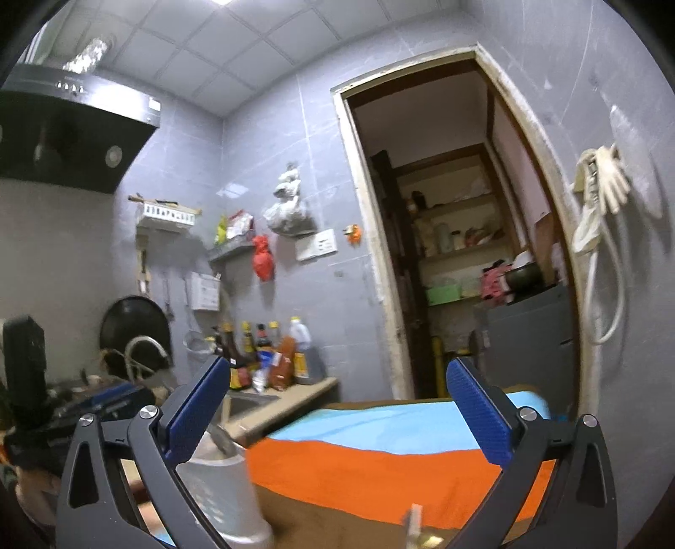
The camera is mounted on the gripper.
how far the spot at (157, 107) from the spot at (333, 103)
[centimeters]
Straight line: 76.0 cm.
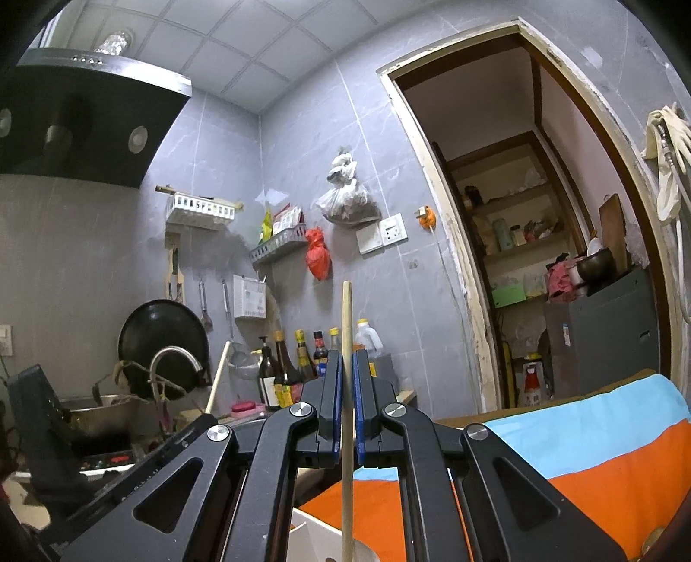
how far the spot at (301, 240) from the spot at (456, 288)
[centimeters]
Straight line: 57.7 cm.
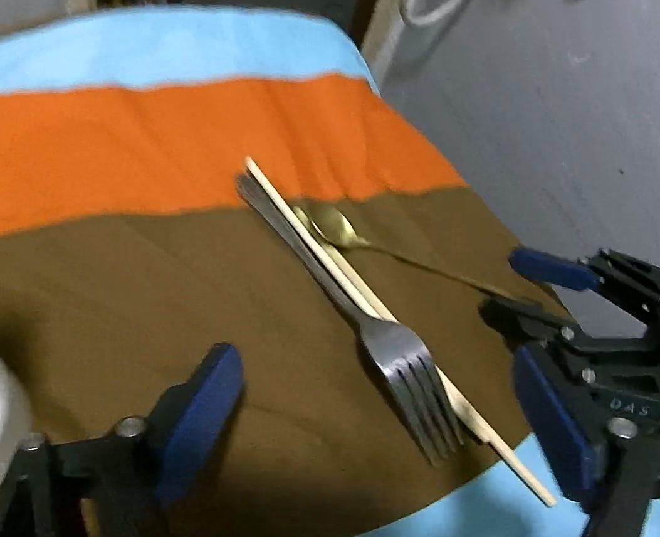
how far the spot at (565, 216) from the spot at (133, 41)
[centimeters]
Straight line: 76.9 cm.
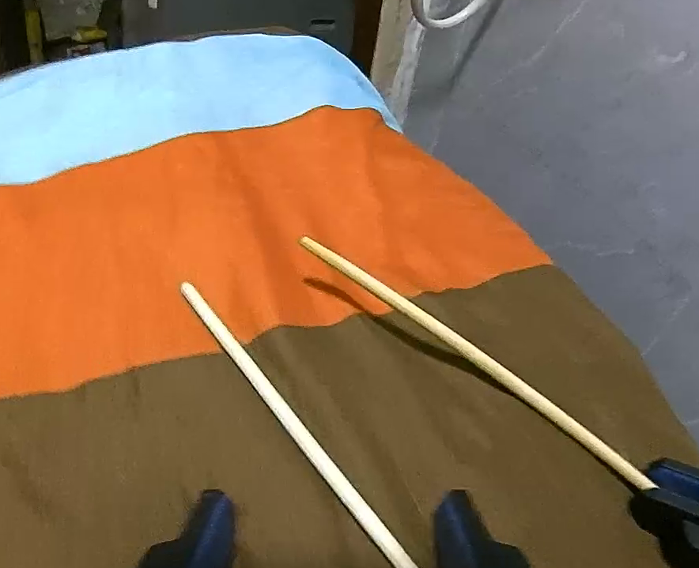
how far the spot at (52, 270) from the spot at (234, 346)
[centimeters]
Straight line: 9.0 cm.
